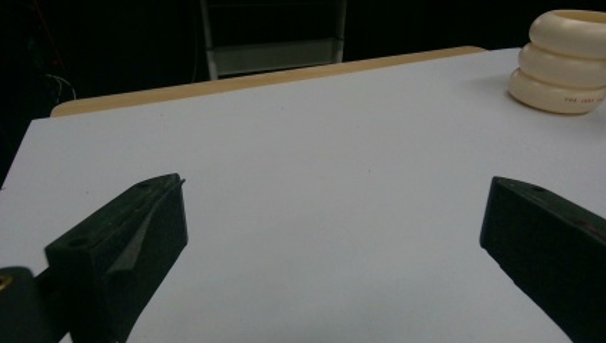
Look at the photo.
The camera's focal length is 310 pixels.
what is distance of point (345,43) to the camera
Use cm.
About 180.7 centimetres
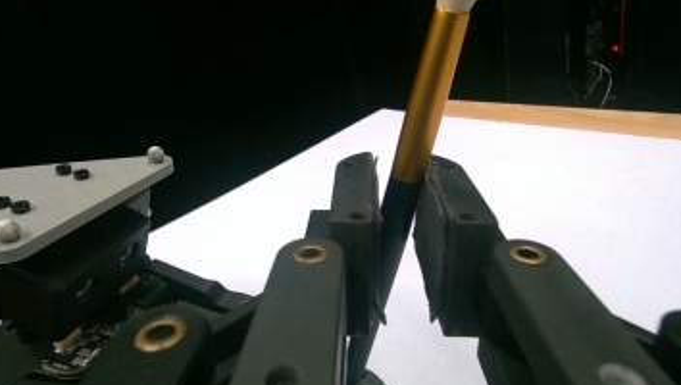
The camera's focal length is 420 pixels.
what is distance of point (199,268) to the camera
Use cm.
About 37.5 centimetres
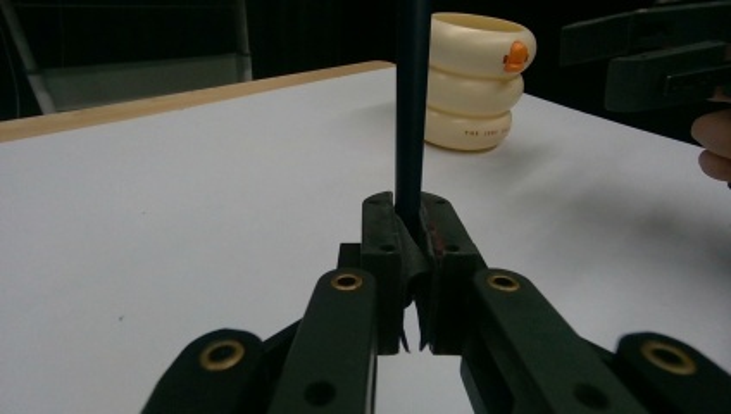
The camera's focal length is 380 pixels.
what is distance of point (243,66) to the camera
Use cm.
About 165.7 centimetres
